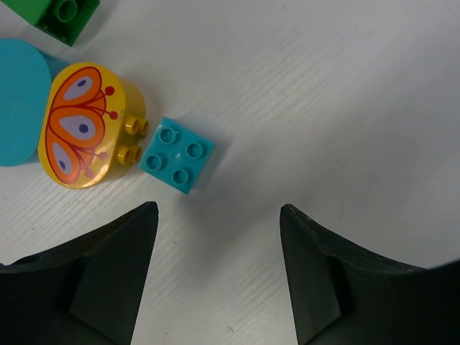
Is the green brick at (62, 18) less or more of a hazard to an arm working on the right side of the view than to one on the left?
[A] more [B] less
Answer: B
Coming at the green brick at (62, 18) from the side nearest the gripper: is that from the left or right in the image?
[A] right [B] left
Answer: A
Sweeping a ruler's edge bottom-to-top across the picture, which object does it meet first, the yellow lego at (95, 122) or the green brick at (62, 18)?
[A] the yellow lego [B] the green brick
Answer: A
